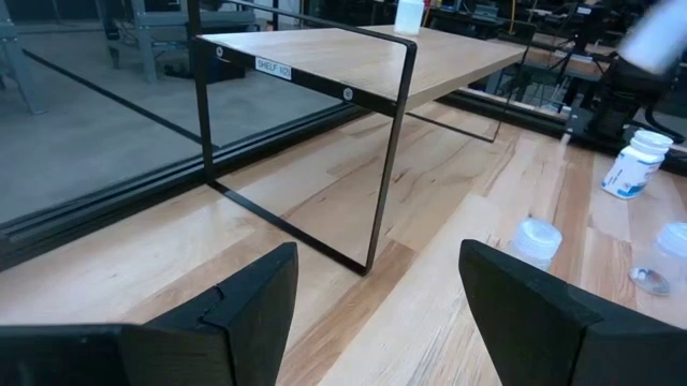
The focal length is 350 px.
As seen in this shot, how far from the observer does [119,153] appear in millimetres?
1969

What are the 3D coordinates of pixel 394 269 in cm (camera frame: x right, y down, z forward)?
(4.1, 6.3, 30.0)

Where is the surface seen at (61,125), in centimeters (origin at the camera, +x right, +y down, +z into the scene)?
(-178.3, -44.5, 215.1)

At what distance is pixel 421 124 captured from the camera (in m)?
0.611

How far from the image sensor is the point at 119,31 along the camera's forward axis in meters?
3.149

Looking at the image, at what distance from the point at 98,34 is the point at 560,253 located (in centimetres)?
461.5

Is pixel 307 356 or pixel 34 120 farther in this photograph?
pixel 34 120

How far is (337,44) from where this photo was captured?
0.341m

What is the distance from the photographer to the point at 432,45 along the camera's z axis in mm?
424

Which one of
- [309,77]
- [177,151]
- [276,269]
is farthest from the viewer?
[177,151]

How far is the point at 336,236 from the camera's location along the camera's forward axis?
328 millimetres

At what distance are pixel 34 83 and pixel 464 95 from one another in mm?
3293

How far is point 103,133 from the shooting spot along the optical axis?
7.039 feet

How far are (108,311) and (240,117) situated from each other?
8.288 ft

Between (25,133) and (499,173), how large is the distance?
262.1 cm

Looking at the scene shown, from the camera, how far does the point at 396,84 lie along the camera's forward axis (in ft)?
0.796

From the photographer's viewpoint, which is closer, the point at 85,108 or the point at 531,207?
the point at 531,207
